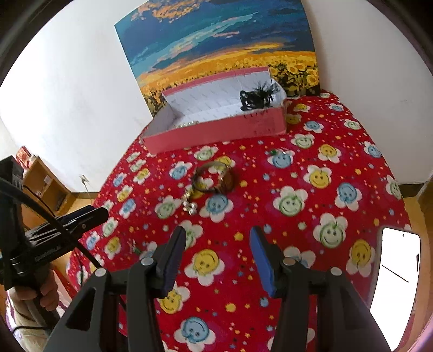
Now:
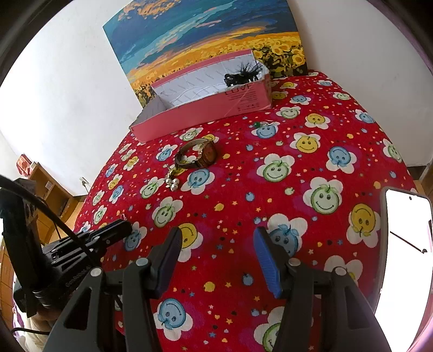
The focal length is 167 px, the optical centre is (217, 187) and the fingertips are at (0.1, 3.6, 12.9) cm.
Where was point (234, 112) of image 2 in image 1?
[250, 134]
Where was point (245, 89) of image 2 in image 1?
[264, 115]
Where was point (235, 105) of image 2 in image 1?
[252, 129]
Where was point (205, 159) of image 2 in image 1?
[223, 185]
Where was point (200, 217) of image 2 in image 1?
[221, 245]
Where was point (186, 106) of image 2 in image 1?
[202, 125]
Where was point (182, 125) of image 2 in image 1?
[196, 142]
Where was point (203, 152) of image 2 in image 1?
[223, 180]
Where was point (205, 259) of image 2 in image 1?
[227, 284]
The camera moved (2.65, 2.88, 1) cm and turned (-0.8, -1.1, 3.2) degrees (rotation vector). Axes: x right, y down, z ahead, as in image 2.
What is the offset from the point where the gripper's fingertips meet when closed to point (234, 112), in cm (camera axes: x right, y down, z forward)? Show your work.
Same point in image 1: (250, 134)
Lens distortion: too large to triangulate
Depth ≈ 24.7 cm
Right of the camera ≈ 2.8 cm
Down from the camera ≈ -12.1 cm
From the fingertips = (right, down, depth) − fingertips = (2.8, -12.1, 24.7) − (0.1, 3.6, 12.9) = (2.7, -15.7, 11.8) cm
Between the fingers? no
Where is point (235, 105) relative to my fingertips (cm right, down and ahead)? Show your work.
Same point in image 1: (252, 129)
Lens distortion: too large to triangulate
Depth ≈ 23.6 cm
Right of the camera ≈ 2.8 cm
Down from the camera ≈ -12.8 cm
From the fingertips = (right, down, depth) − fingertips = (2.8, -12.8, 23.6) − (0.1, 3.6, 12.9) = (2.7, -16.4, 10.7) cm
Between the fingers? no
